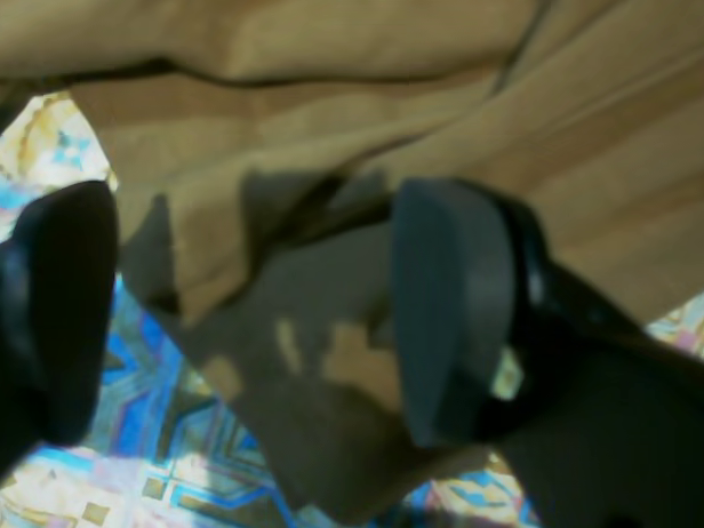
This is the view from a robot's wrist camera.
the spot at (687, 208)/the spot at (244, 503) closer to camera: The spot at (687, 208)
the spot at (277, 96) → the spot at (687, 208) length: 0.12 meters
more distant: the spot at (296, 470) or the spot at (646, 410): The spot at (296, 470)
